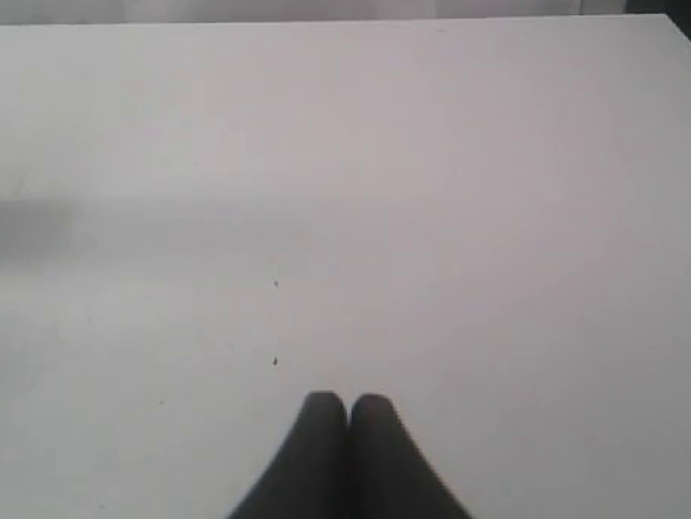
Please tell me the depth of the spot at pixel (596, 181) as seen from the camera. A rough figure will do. 47 cm
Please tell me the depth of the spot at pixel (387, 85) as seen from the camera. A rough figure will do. 59 cm
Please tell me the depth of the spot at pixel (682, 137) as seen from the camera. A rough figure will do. 51 cm
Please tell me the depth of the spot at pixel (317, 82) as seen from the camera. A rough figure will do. 60 cm
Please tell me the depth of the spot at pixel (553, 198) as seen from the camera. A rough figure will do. 45 cm
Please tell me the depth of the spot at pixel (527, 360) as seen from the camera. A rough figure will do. 34 cm
